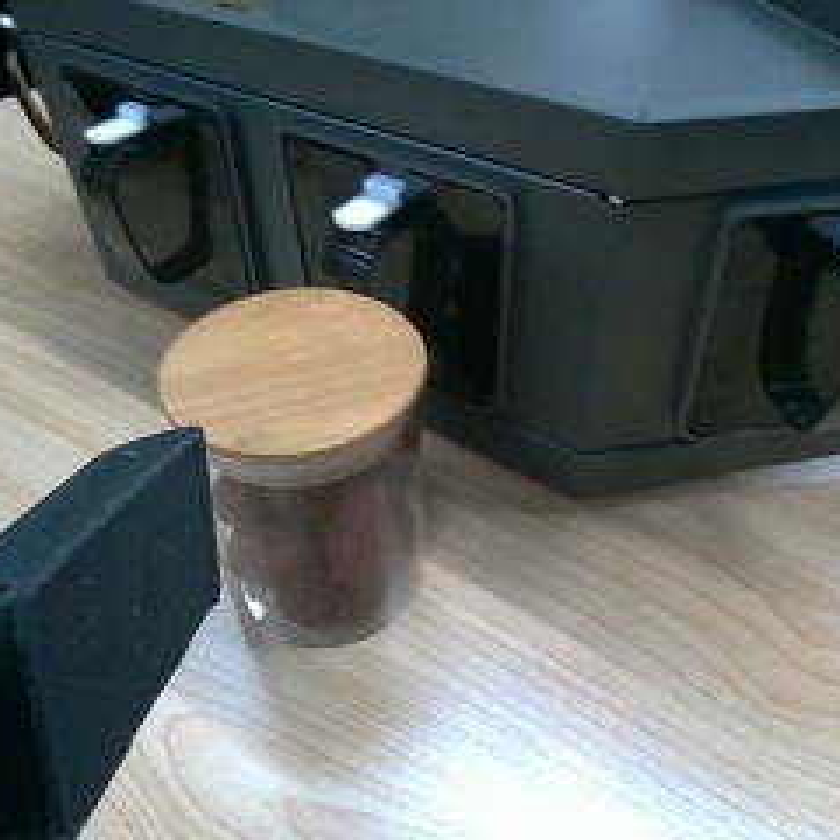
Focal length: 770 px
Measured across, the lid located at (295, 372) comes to 56 millimeters.
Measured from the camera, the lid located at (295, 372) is 168 millimeters away.
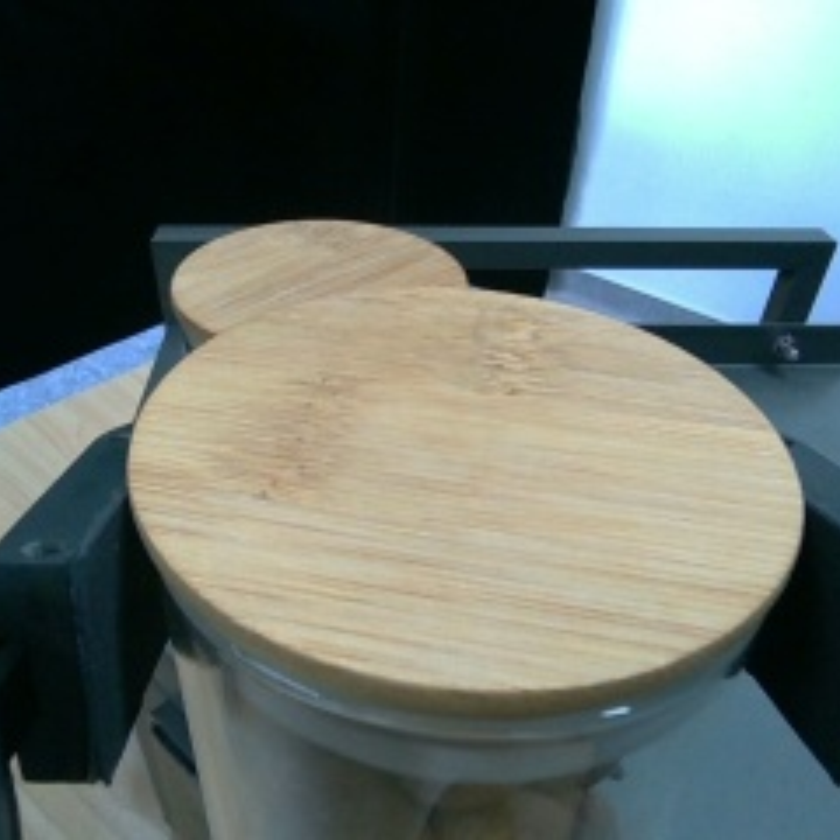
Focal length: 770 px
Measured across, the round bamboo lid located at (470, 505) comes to 61 millimeters.
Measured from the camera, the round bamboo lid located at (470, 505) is 69 millimeters away.
